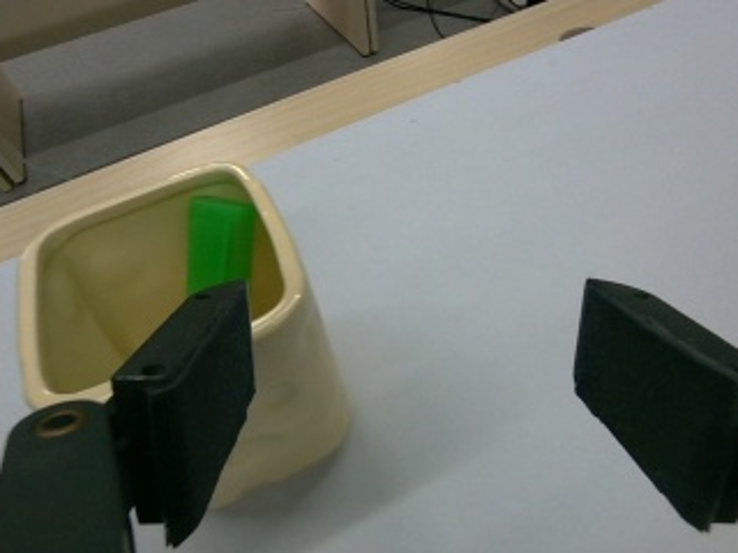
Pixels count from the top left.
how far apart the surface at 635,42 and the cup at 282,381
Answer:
0.412 m.
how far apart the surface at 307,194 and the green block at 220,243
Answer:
0.164 m.
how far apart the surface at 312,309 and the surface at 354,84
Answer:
0.346 m.
